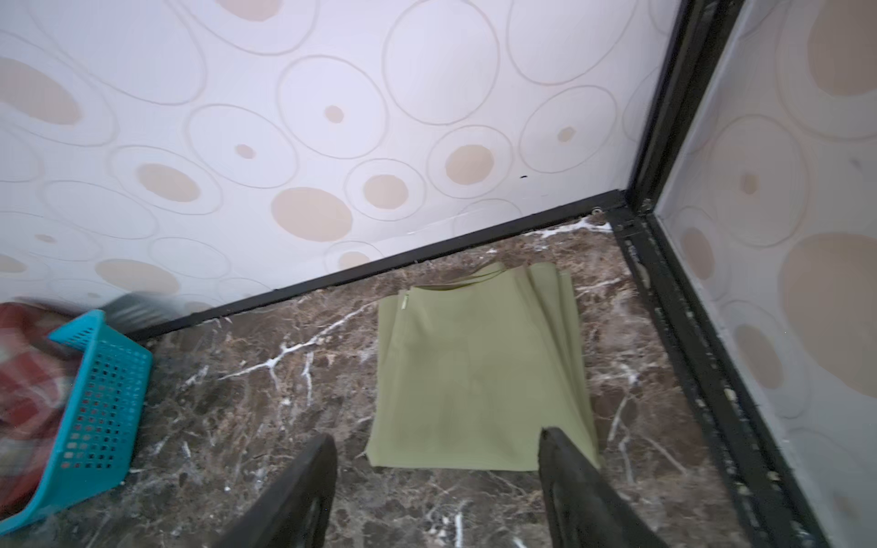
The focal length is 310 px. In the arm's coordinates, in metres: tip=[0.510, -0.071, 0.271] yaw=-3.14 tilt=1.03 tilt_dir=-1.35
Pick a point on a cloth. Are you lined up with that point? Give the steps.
Cloth: at (479, 341)
Where the gripper would land, going straight down: (518, 456)
Error right in the picture ≈ -0.028 m
Error up in the picture ≈ 0.105 m
Picture right, in the arm's axes = (cos(yaw), sin(yaw)) = (cos(-3.14), sin(-3.14)) = (-1.000, -0.002)
Picture up, in the arm's axes = (-sin(yaw), cos(yaw)) = (0.002, -1.000)
Move = error right * picture right + error up * picture up = -0.028 * (-1.000, -0.002) + 0.105 * (0.002, -1.000) = (0.028, -0.105) m
New position = tip + move = (0.510, -0.071) + (0.028, -0.105) = (0.538, -0.176) m
Distance to move = sqrt(0.028^2 + (-0.105)^2) = 0.109 m
Lined up (within 0.02 m)? 0.109 >= 0.02, so no
